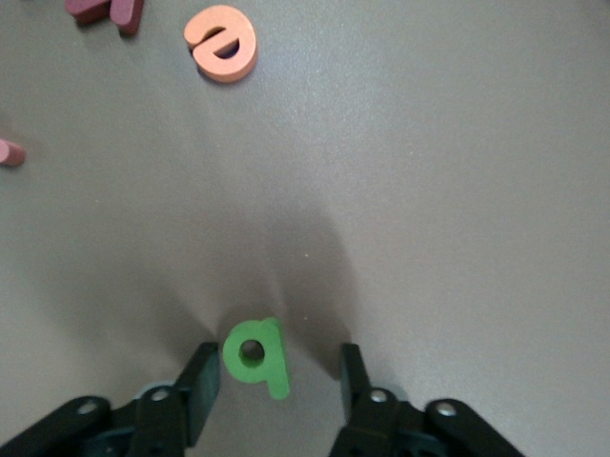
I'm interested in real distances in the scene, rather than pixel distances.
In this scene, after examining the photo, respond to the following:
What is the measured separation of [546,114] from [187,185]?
0.156m

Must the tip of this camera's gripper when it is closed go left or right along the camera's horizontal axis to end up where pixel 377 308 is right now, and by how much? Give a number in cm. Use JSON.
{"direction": "right", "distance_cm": 4.1}

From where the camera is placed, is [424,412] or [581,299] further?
[581,299]

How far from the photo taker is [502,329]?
163 mm

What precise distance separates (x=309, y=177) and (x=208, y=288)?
6.2cm

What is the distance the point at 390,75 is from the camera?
15.2 cm

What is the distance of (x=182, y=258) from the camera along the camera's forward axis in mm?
152

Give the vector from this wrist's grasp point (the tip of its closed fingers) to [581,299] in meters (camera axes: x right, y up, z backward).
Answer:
(0.135, 0.028, -0.001)

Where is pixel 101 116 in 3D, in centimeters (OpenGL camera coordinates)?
(-8.2, 4.5, -14.6)

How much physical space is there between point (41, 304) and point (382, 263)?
0.142m

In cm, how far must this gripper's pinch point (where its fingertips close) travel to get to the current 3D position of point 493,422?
9.9

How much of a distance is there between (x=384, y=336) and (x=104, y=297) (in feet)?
0.389

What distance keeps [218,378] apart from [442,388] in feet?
0.323

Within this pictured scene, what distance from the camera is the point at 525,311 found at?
16.3cm

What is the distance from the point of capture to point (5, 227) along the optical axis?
0.146m

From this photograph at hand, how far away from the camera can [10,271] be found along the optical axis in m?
0.147

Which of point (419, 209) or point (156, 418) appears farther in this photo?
point (419, 209)

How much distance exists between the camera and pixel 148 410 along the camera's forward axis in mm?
108

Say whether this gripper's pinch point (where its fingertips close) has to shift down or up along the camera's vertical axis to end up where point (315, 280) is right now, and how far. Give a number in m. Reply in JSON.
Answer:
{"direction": "up", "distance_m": 0.038}

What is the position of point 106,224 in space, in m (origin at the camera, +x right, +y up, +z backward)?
(-0.082, 0.002, -0.149)

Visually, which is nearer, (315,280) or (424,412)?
(424,412)

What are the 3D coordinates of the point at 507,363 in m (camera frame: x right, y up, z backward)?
(0.090, -0.060, -0.164)

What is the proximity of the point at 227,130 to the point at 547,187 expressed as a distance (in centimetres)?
14.0

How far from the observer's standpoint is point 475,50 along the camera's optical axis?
15.4 cm

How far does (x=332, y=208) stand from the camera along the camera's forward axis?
0.154m
